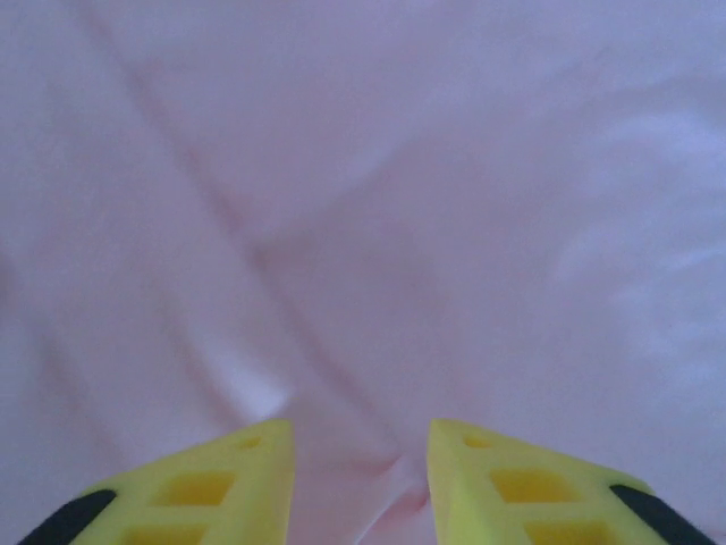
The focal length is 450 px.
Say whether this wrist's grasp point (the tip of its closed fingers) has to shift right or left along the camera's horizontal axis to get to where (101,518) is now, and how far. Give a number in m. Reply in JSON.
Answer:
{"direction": "left", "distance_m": 0.034}

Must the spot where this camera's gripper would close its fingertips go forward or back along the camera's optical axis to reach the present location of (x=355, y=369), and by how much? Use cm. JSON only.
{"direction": "forward", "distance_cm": 3.6}

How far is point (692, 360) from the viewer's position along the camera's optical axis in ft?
0.540

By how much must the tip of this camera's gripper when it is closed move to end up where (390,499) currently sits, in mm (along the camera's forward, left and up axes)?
(43, -10, -34)

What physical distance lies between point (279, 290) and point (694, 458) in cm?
17.2

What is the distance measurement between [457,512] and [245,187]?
0.088 meters

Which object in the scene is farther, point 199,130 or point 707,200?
point 707,200

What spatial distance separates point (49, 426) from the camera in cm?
10.9

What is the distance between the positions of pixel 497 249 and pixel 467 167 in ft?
0.088

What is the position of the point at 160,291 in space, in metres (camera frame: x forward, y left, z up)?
(0.113, 0.050, -0.004)

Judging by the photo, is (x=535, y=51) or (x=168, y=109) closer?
(x=168, y=109)

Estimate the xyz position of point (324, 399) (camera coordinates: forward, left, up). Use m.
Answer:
(0.127, 0.009, -0.036)

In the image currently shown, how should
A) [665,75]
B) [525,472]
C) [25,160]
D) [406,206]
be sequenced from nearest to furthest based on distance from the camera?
[525,472]
[25,160]
[406,206]
[665,75]

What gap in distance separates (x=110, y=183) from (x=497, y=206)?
0.350 ft

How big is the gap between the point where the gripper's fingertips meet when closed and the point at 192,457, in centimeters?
3.4

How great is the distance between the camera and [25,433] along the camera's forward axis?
10.8cm

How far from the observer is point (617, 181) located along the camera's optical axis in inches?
5.79

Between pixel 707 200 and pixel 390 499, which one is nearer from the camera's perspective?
pixel 390 499

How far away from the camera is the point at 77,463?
0.111 m

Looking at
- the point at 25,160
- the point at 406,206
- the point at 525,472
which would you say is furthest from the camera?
the point at 406,206

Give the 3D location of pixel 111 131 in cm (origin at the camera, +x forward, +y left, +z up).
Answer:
(10.6, 5.9, 3.4)

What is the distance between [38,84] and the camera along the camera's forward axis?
10.1 cm

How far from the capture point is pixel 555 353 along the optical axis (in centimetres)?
14.7

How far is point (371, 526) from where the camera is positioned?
13.5 cm

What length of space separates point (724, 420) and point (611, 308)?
7.5 centimetres

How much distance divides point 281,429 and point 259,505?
19 millimetres

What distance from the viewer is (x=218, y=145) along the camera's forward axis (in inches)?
4.44
